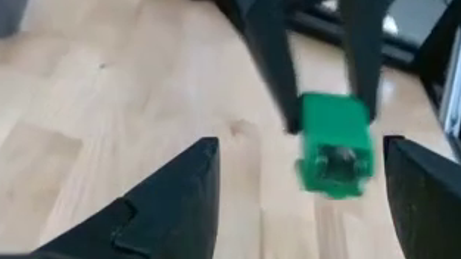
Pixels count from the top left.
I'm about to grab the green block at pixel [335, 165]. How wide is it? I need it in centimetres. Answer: 1.7 centimetres
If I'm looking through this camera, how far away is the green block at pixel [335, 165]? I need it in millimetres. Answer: 117 millimetres
